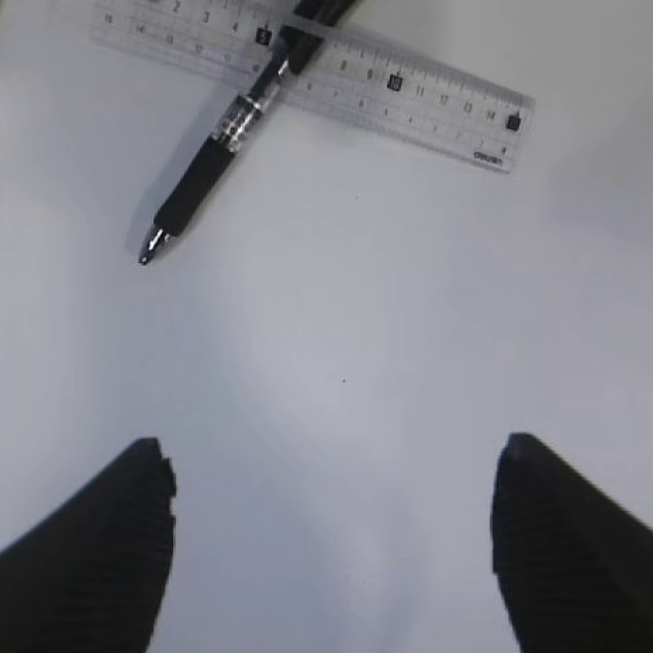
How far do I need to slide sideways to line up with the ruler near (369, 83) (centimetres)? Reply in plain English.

The arm's lateral step to align the jaws with the ruler near (369, 83) is 1.8 centimetres right.

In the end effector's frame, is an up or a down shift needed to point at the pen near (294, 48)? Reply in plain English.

For pointing at the pen near (294, 48), the required vertical shift in the gripper frame is up.

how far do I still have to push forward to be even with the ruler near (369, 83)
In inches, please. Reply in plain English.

Ignoring sideways offset, the ruler near (369, 83) is ahead of the fingertips along the gripper's axis by 6.6 inches.

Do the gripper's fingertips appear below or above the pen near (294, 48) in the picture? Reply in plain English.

In the picture, the gripper's fingertips are below the pen near (294, 48).

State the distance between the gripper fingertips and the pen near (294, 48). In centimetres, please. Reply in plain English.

The distance separating the pen near (294, 48) from the fingertips is 17.5 centimetres.

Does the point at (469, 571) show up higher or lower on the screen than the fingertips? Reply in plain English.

In the image, the point at (469, 571) appears lower than the fingertips.

